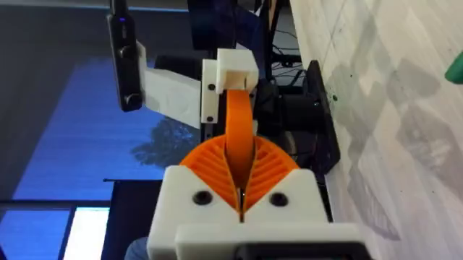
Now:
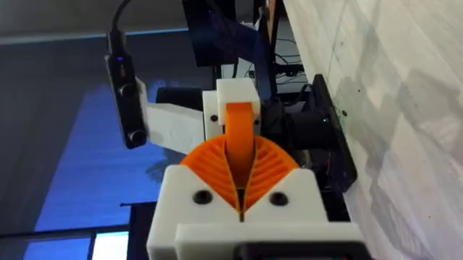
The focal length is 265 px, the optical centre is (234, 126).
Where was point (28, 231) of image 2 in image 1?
[6, 199]
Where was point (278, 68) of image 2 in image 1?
[274, 57]
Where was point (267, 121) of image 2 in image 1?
[261, 97]
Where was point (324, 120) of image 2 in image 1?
[315, 104]
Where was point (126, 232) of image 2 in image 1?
[107, 209]
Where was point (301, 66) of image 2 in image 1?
[297, 56]
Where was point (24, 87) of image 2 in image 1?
[12, 52]
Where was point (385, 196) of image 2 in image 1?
[363, 176]
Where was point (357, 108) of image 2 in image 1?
[348, 93]
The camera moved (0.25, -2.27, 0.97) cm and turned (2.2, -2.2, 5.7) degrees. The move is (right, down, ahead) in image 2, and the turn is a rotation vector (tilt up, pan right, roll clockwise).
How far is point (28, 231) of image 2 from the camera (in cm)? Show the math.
In image 1: (6, 199)
Lens distortion: small
With the camera's turn undone = (6, 199) rotated by (-2.2, 2.2, -5.7) degrees = (29, 229)
Disparity in y = 229 - 231 = -2 px, too small to triangulate
Depth ~ 247.3 cm
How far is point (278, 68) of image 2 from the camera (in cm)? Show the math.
In image 1: (274, 57)
Lens distortion: small
With the camera's turn undone = (274, 57) rotated by (-2.2, 2.2, -5.7) degrees = (277, 63)
Disparity in y = 63 - 68 = -5 px, too small to triangulate
Depth ~ 112.0 cm
